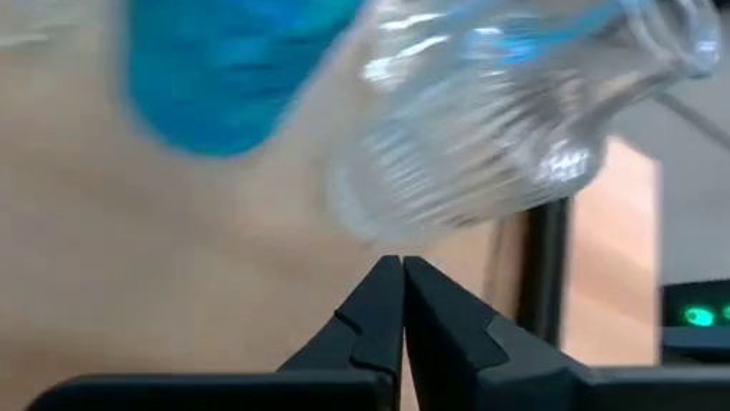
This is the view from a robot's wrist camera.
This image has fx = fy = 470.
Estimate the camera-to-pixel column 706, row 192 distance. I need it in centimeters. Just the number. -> 203.5
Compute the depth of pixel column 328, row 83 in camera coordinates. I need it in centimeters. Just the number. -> 20.5
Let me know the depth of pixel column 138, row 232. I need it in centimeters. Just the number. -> 15.7
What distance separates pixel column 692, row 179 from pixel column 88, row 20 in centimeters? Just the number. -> 239.1
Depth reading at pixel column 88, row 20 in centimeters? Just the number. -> 16.5
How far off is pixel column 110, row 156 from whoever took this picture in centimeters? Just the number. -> 15.8
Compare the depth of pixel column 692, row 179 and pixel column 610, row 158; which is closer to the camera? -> pixel column 610, row 158
